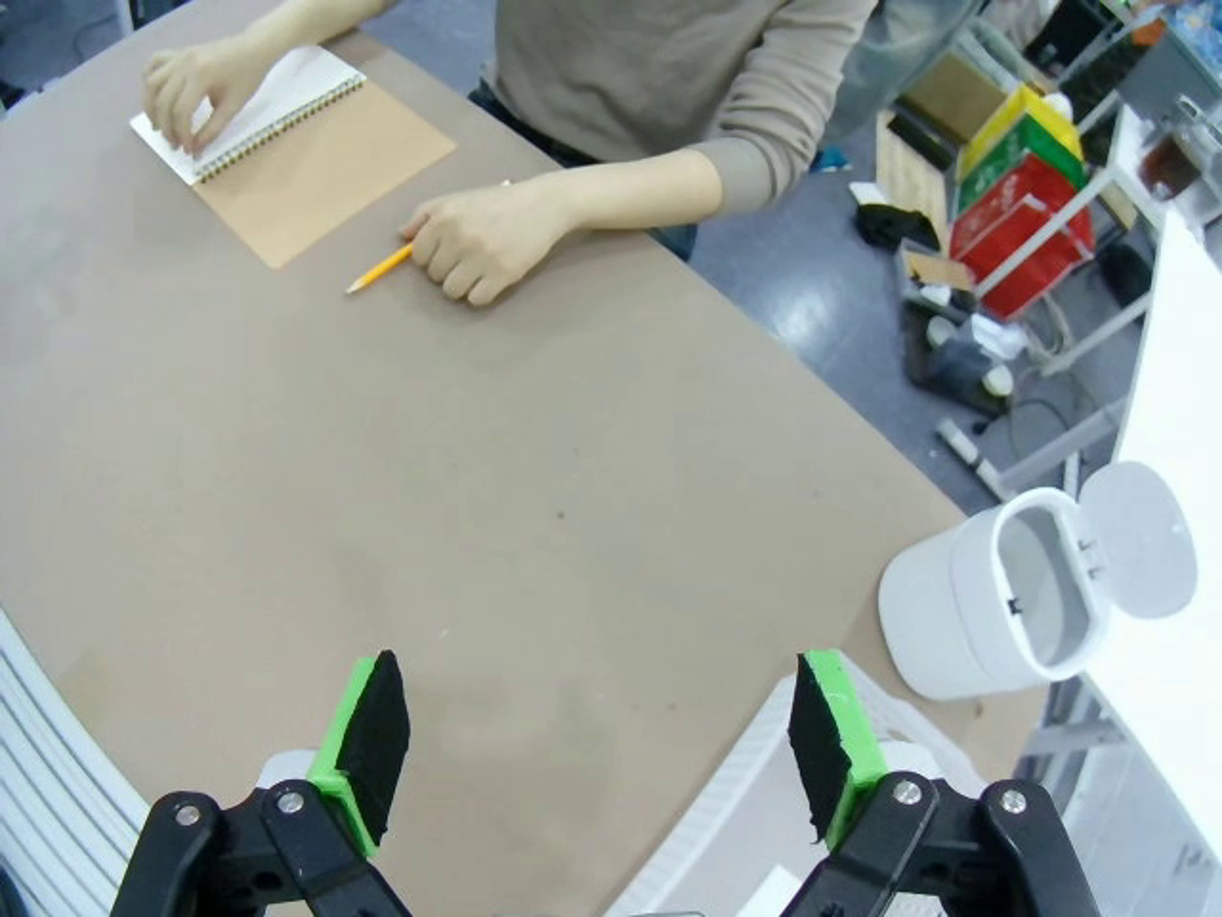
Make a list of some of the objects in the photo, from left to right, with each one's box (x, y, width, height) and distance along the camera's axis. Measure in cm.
- white plastic tray: [607, 659, 378, 258]; 43.8 cm
- white trash bin: [878, 462, 319, 237]; 49.7 cm
- cardboard box: [901, 52, 105, 93]; 220.2 cm
- red plastic crate: [951, 155, 143, 164]; 163.7 cm
- green box: [957, 115, 129, 99]; 184.0 cm
- yellow box: [957, 84, 126, 97]; 200.4 cm

